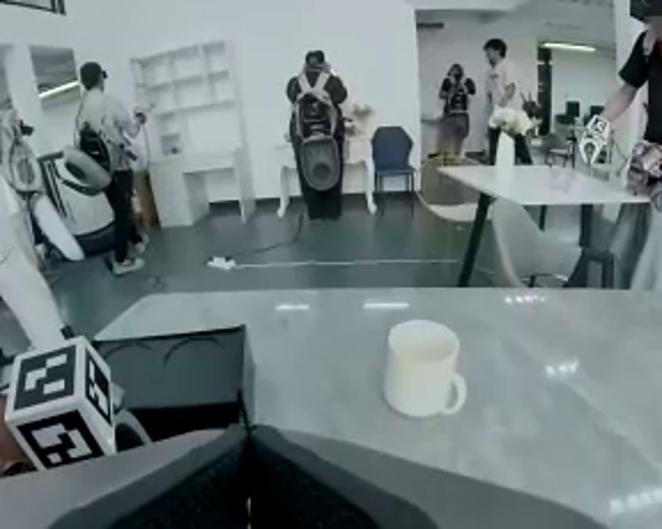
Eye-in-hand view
**What's the depth to pixel (x=191, y=113) in feet? Format: JSON**
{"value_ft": 10.9}

**What's the depth to pixel (x=424, y=458) in feet? Format: JSON**
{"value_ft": 1.2}

**What's the depth to pixel (x=217, y=277) in feet? Format: JSON**
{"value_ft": 7.9}

